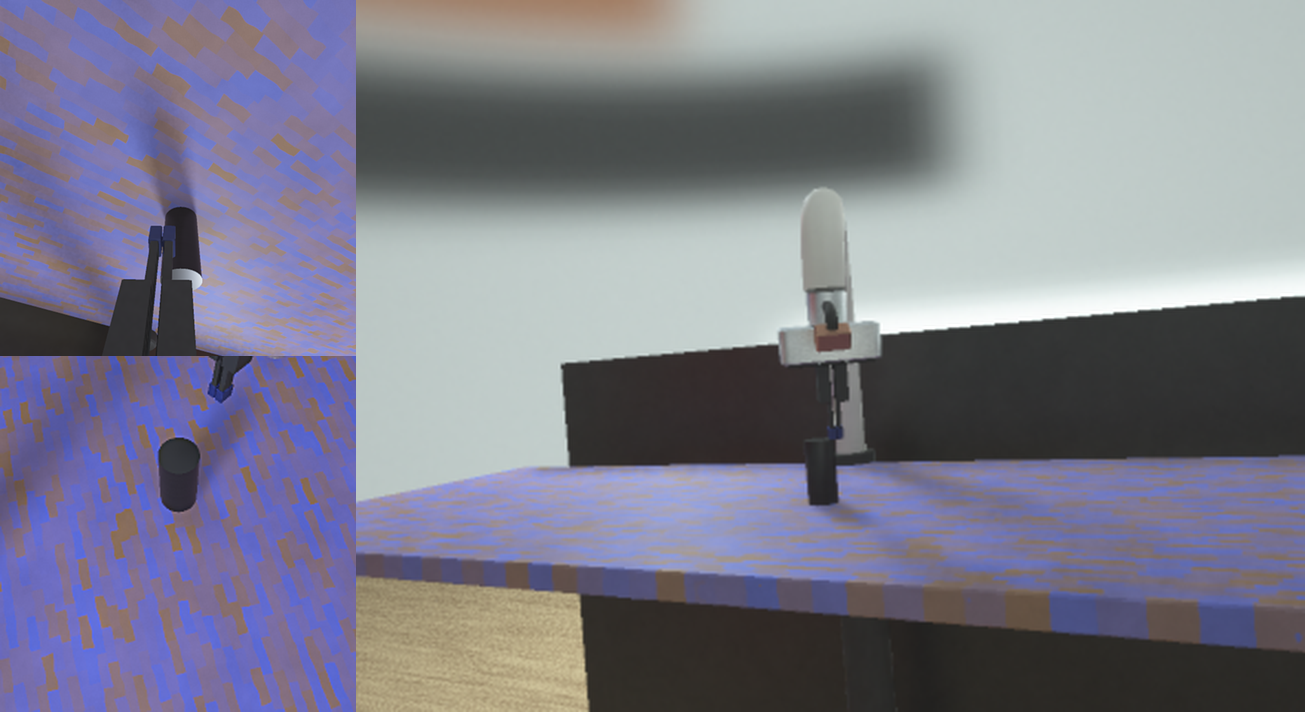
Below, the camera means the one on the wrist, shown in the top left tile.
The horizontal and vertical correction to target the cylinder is 1.9 centimeters to the right and 5.4 centimeters down.
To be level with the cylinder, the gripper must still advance 4.0 centimeters.
